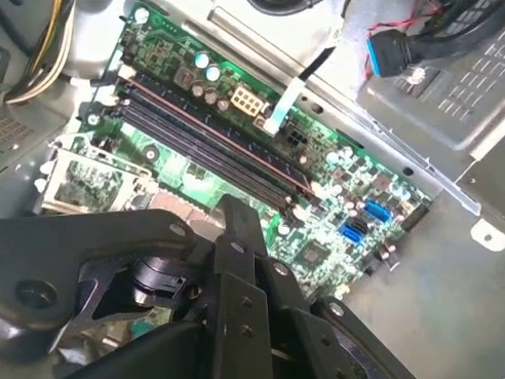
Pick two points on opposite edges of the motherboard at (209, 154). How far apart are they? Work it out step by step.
Real size ~ 23.9 cm
Edge pixels: (97, 101), (396, 244)
Apparent size = sqrt((396 - 97)**2 + (244 - 101)**2) = 331 px
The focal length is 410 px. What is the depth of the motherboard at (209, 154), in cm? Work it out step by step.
Distance from the camera = focal length * real size / apparent size = 410 * 23.9 / 331 = 29.6 cm
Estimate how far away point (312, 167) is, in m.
0.288
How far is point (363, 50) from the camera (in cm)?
26.1
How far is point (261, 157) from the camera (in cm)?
25.6
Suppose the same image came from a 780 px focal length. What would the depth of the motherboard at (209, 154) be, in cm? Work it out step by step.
Distance from the camera = focal length * real size / apparent size = 780 * 23.9 / 331 = 56.3 cm
